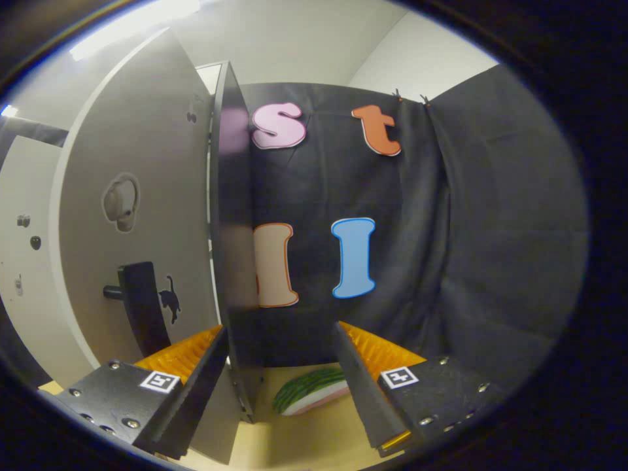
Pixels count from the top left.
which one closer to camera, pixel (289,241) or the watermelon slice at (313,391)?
The watermelon slice at (313,391).
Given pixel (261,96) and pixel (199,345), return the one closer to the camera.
Pixel (199,345).
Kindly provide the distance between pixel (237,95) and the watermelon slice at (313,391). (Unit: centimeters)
Roughly 95.3 cm.
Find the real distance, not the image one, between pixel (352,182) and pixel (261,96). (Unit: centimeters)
Roughly 52.9 cm.
